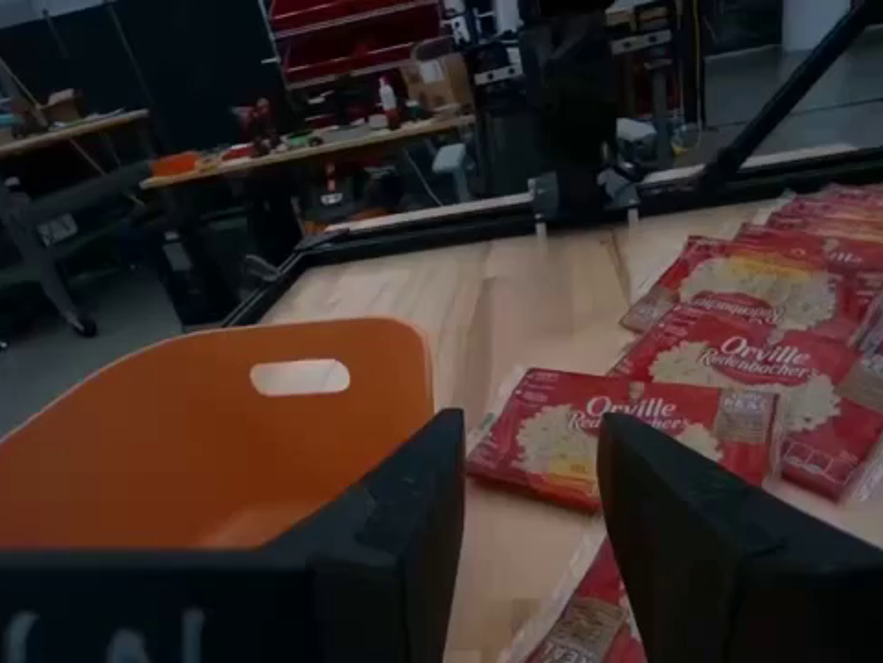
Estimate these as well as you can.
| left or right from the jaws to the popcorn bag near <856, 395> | right |
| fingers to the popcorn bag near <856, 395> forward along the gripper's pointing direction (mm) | 208 |
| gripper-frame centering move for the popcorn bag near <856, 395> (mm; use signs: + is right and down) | 199, 90 |
